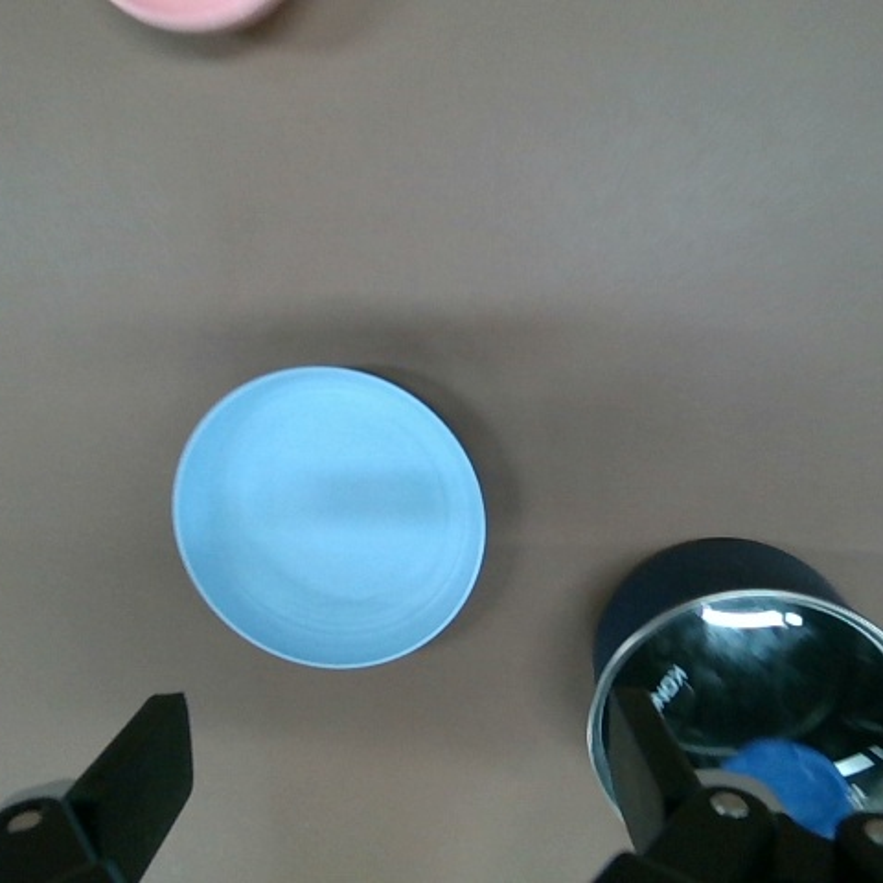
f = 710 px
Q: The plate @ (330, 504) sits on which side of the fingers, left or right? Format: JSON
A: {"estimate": "left"}
